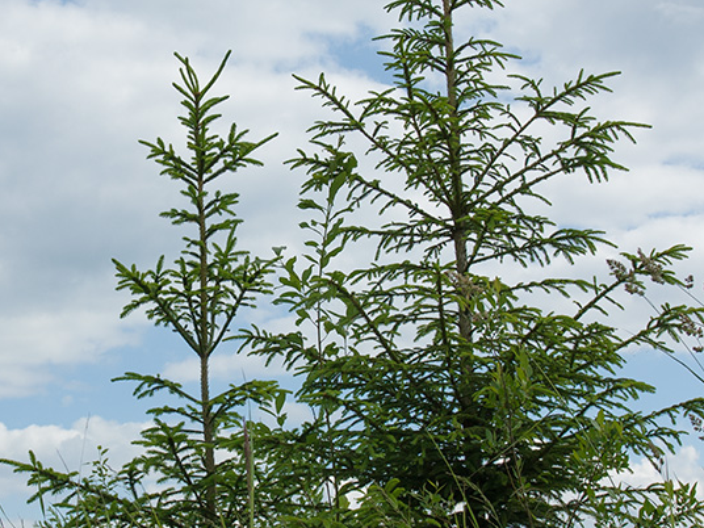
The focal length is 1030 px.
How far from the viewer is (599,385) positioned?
7.47 metres

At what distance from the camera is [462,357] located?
710 cm

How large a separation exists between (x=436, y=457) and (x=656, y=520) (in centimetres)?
151

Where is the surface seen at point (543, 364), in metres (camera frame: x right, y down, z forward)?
(1.21, 0.65, 7.04)

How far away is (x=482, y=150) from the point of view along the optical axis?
830 centimetres

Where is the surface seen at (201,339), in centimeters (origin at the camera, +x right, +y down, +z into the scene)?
(-112, 56, 755)

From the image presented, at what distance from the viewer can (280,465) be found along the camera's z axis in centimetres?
678

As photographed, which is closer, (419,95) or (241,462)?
(241,462)

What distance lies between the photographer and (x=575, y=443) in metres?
6.93

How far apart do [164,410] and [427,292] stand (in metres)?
2.06

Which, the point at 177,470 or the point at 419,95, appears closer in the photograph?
the point at 177,470

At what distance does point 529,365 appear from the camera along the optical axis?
22.3ft

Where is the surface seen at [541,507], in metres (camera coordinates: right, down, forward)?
(1.14, 1.50, 6.67)

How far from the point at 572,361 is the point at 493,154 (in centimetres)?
191

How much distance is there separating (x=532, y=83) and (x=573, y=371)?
238 centimetres

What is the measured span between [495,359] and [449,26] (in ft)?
11.2

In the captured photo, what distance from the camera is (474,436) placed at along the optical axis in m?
6.95

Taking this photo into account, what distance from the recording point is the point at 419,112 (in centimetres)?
811

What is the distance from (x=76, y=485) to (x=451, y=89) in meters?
4.49

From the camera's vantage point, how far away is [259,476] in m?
6.74
